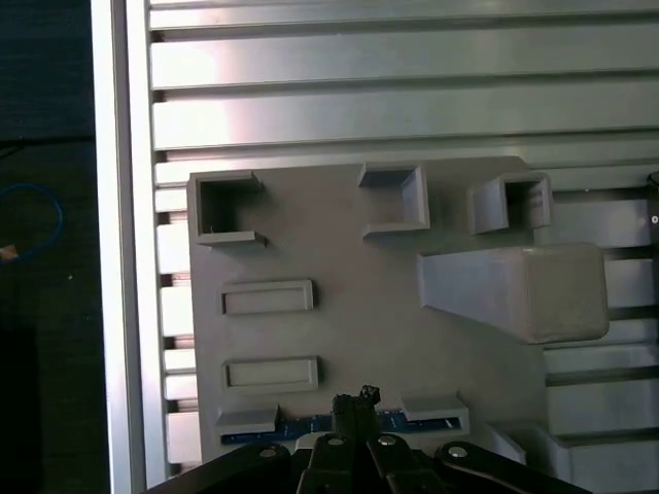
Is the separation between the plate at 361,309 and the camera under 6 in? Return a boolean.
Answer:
False
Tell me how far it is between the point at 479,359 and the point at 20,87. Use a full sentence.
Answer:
A string stretched from the point at 479,359 to the point at 20,87 would measure 54.4 in.
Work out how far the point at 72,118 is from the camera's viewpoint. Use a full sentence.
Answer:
The point at 72,118 appears at a camera distance of 43.7 in.
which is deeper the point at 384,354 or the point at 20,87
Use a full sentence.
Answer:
From the camera's viewpoint, the farther of the point at 384,354 and the point at 20,87 is the point at 20,87.
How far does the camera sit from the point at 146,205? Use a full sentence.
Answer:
The camera is separated from the point at 146,205 by 10.2 in.
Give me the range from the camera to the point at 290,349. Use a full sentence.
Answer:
Measured from the camera, the point at 290,349 is 9.9 in away.
